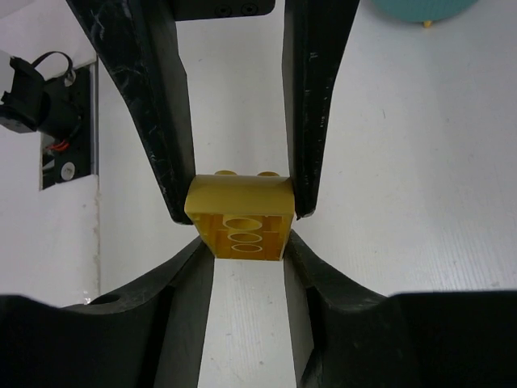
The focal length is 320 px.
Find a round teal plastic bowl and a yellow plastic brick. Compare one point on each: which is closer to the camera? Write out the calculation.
Round teal plastic bowl: at (418, 15), depth ≈ 34.5 cm
Yellow plastic brick: at (241, 214), depth ≈ 9.5 cm
Comparison: 9.5 < 34.5
Closer: yellow plastic brick
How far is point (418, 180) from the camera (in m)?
0.337
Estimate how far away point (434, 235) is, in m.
0.324
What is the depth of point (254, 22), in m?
0.443
